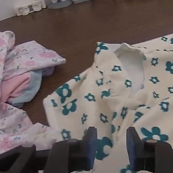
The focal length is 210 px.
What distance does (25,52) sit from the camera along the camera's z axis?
13.25 inches

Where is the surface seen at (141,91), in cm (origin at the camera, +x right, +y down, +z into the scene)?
(7.2, 0.7, 26.1)

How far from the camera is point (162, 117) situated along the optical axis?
22.2cm

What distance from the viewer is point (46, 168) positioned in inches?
3.03

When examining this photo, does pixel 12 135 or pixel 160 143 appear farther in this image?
pixel 12 135

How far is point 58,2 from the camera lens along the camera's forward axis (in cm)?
61.5

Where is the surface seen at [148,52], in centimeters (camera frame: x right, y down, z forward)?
(9.4, -5.2, 30.2)

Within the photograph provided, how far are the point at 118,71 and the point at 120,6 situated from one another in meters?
0.33

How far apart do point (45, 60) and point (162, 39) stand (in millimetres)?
213

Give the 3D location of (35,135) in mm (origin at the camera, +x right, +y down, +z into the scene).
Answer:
(-56, 52, 212)

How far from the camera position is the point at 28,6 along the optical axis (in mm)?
610

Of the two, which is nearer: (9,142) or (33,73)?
(9,142)

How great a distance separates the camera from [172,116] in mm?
224

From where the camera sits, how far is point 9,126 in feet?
0.76

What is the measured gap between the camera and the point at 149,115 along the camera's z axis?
0.718 feet

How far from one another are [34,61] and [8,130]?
120 mm

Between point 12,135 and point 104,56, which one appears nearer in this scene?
point 12,135

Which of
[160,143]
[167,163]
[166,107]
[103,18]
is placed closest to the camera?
[167,163]

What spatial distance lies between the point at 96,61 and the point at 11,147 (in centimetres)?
17.5

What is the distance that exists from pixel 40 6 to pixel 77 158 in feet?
2.04

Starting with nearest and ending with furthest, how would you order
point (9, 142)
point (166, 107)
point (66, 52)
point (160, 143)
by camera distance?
point (160, 143), point (9, 142), point (166, 107), point (66, 52)

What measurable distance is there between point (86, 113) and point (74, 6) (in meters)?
0.46

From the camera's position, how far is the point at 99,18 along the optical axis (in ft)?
1.61
